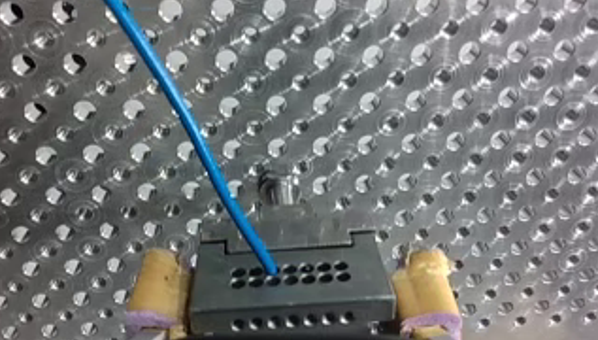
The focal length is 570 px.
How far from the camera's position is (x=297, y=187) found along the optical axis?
0.849ft

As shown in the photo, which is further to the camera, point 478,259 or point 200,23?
point 478,259

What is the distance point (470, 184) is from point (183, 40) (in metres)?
0.144

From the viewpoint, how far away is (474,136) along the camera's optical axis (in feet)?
0.839

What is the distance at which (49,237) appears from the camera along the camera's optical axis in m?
0.262

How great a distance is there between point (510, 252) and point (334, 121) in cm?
11.8

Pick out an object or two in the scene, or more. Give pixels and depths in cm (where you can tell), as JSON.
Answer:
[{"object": "blue cable", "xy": [168, 89]}, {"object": "perforated tabletop", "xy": [498, 89], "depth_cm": 24.6}]

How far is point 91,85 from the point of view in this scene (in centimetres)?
23.1

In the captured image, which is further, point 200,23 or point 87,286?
point 87,286

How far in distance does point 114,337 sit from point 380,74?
0.624ft

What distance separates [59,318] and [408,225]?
182 millimetres

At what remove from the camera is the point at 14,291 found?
275 mm

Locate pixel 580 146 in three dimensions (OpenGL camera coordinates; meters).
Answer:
(0.127, 0.011, -0.262)

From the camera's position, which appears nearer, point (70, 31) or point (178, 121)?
point (70, 31)

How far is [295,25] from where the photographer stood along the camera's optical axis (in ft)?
0.742

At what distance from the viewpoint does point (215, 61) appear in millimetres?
230

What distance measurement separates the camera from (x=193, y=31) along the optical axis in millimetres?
224

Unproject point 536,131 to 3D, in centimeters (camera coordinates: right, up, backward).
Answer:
(10.6, 1.7, -25.7)
